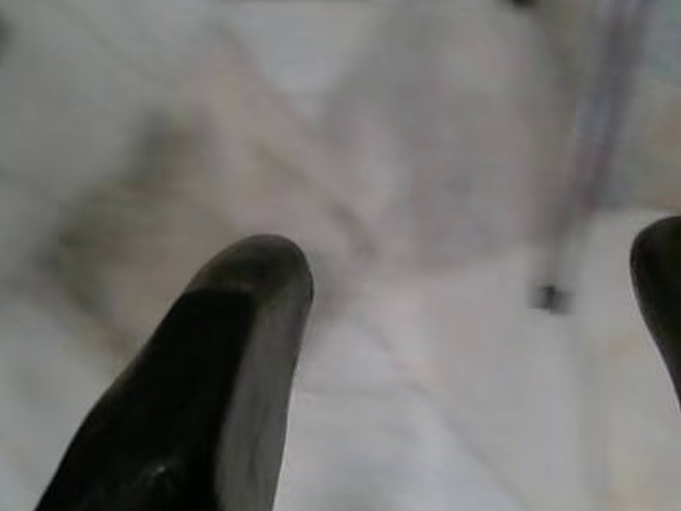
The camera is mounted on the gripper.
Query: Which one is more in the foreground, the point at (461, 502) or the point at (444, 89)?
Result: the point at (461, 502)
Query: What's the additional depth of the point at (128, 146) compared with the point at (541, 506), in cm?
Result: approx. 20.2 cm
Query: Identify the one closer to the camera: the point at (507, 105) or the point at (447, 366).
Result: the point at (447, 366)
Query: Tell me if the point at (126, 185) is beyond 200 cm from the camera. Reply YES or NO.
Result: NO
